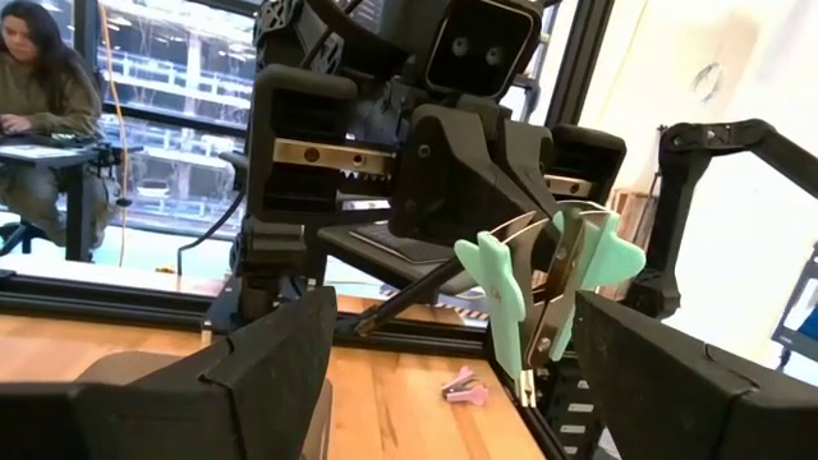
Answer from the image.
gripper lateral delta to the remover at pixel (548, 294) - right by 0.028 m
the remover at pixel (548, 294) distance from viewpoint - 0.116 m
